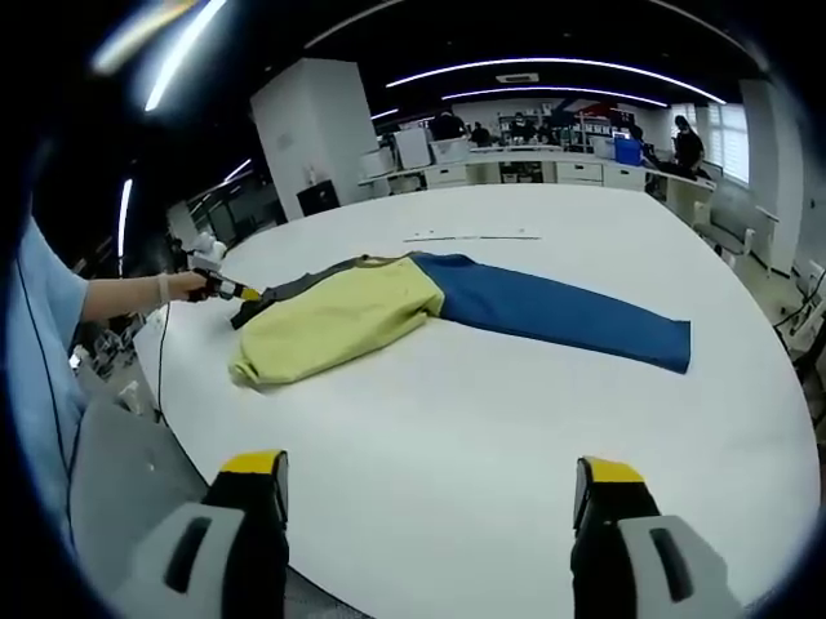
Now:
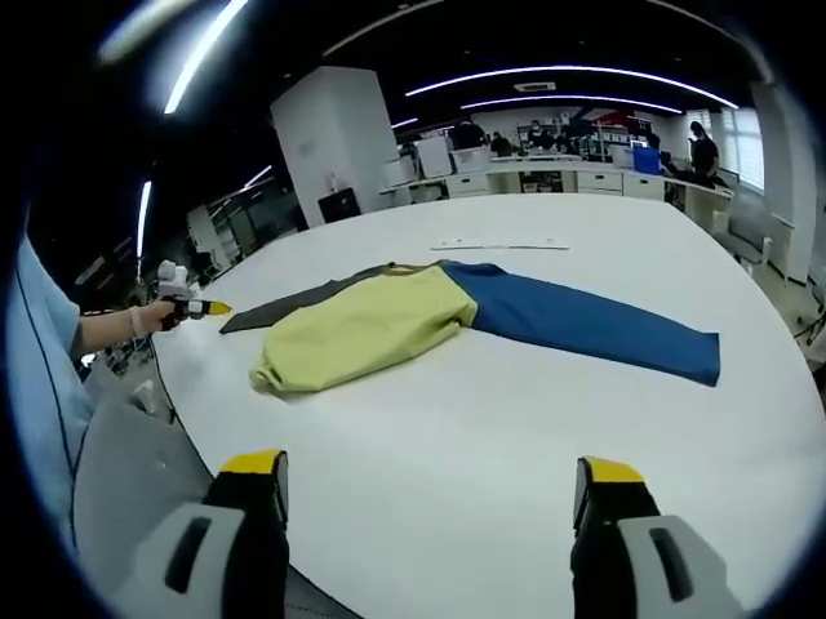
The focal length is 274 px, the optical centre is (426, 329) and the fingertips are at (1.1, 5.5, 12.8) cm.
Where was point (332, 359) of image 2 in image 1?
[304, 351]
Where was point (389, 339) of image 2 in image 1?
[359, 330]
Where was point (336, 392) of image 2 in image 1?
[309, 384]
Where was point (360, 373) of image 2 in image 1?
[332, 364]
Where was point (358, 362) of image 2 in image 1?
[330, 354]
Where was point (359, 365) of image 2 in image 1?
[331, 356]
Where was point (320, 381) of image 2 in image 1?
[294, 372]
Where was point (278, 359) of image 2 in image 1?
[254, 353]
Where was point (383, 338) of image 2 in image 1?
[354, 329]
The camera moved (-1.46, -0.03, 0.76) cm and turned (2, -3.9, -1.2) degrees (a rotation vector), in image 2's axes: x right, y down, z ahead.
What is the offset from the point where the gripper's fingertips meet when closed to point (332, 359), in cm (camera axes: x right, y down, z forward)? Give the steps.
In image 1: (304, 351)
Lens distortion: small
Corrected for the turn = (304, 351) rotated by (-2, 3.9, 1.2) degrees = (325, 358)
Disparity in x = 325 − 332 = -7 px, too small to triangulate
Depth ≈ 31.0 cm
Right of the camera ≈ -11.1 cm
Down from the camera ≈ 3.5 cm
Offset = (right, down, depth) − fingertips = (-11.1, 3.5, 31.0) − (1.1, 5.5, 12.8) = (-12.2, -2.0, 18.2) cm
Between the fingers? no
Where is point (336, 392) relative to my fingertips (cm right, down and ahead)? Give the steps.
In image 1: (309, 384)
Lens distortion: small
Corrected for the turn = (309, 384) rotated by (-2, 3.9, 1.2) degrees = (329, 390)
Disparity in x = 329 − 336 = -7 px, too small to triangulate
Depth ≈ 28.7 cm
Right of the camera ≈ -10.0 cm
Down from the camera ≈ 7.0 cm
Offset = (right, down, depth) − fingertips = (-10.0, 7.0, 28.7) − (1.1, 5.5, 12.8) = (-11.1, 1.5, 15.9) cm
Between the fingers? no
